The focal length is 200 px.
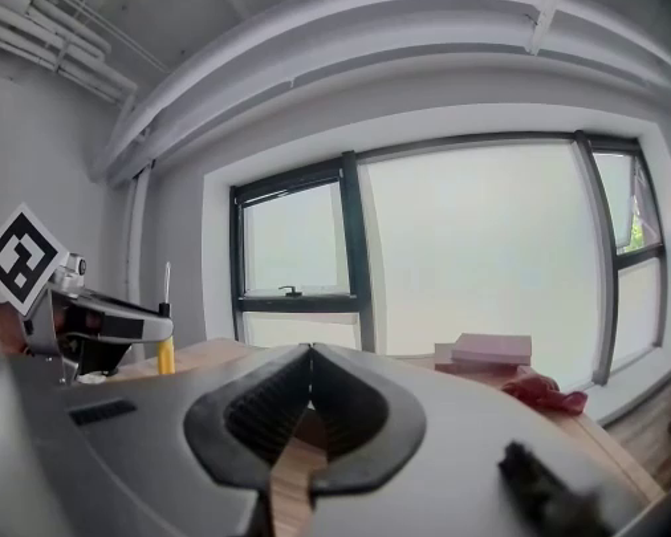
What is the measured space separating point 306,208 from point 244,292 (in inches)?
29.73

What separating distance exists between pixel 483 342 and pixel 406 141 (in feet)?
3.59

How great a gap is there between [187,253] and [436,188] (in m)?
1.65

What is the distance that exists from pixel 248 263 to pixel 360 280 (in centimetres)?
84.0

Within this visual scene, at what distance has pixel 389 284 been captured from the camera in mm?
1164

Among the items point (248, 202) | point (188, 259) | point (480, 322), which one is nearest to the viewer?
point (480, 322)

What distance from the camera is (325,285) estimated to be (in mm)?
1262

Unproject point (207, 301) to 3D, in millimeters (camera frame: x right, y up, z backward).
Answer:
(-797, -226, -1115)

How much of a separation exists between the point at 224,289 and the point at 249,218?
569 millimetres

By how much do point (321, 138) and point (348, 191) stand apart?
0.34 meters

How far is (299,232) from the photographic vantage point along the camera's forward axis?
129.9cm

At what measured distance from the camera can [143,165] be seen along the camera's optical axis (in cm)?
99.0

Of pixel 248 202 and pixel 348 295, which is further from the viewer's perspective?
pixel 248 202

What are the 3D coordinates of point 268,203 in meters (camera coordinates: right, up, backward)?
(-0.485, 0.472, -1.355)

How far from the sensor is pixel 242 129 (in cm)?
102.7

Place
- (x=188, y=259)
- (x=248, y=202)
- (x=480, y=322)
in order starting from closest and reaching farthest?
(x=480, y=322)
(x=188, y=259)
(x=248, y=202)

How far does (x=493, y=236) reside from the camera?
39.25 inches

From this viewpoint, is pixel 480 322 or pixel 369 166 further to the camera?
pixel 369 166

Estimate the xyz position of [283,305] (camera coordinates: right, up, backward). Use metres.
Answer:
(-0.340, -0.249, -1.287)

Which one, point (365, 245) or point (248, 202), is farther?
point (248, 202)

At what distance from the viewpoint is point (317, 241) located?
1267 millimetres

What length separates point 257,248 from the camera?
54.76 inches

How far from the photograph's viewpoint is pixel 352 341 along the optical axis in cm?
120.3
